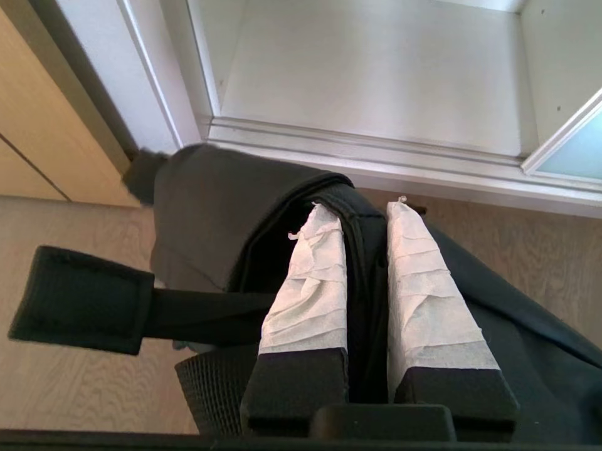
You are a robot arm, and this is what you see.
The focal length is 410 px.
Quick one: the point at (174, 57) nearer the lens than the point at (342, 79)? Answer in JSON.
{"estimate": true}
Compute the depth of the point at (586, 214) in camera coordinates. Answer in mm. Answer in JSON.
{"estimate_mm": 969}
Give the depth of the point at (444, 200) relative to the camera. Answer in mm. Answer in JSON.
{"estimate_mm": 974}
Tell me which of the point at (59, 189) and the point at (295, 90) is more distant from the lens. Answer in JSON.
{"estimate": "point at (295, 90)"}
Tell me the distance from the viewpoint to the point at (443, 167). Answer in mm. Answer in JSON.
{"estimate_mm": 926}
